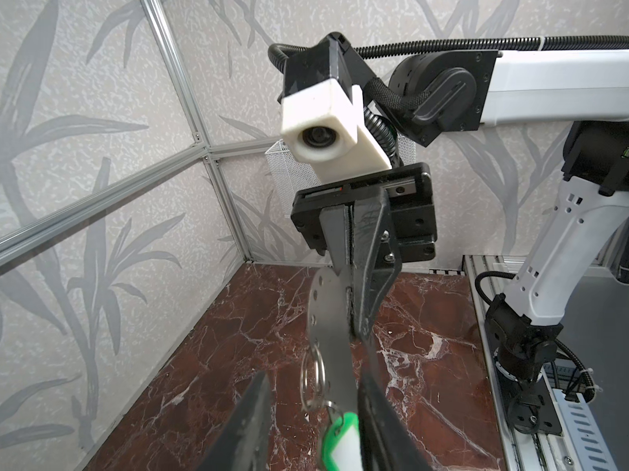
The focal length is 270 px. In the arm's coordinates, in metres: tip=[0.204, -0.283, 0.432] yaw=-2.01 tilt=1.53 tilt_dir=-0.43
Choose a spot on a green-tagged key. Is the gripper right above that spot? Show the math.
Green-tagged key: pixel (342, 453)
Where the gripper would land: (325, 429)
Offset right in the picture ≈ 0.004 m
Offset up in the picture ≈ -0.005 m
Picture right, in the arm's axes = (cos(yaw), sin(yaw)) = (cos(-2.01), sin(-2.01)) = (-0.425, -0.905)
Picture up, in the arm's axes = (-sin(yaw), cos(yaw)) = (0.905, -0.425)
Move = offset right × picture right + offset up × picture up = 0.004 × (-0.425, -0.905) + (-0.005) × (0.905, -0.425) = (-0.006, -0.001) m
Goal = tip + move = (0.204, -0.283) + (-0.006, -0.001) = (0.198, -0.284) m
Distance to move = √((-0.006)² + (-0.001)²) = 0.006 m
Lined up (within 0.02 m)? 0.006 < 0.02, so yes
